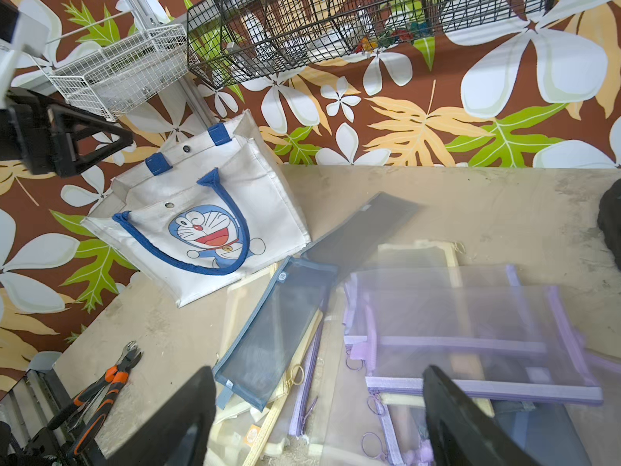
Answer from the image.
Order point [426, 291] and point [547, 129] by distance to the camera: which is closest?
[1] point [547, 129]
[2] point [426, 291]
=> 2
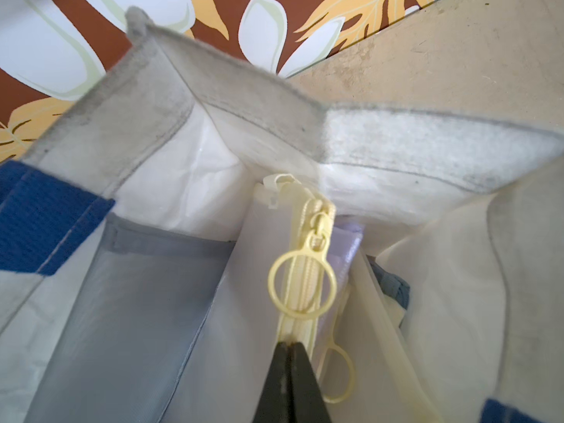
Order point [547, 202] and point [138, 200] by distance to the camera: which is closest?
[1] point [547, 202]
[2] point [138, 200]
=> 1
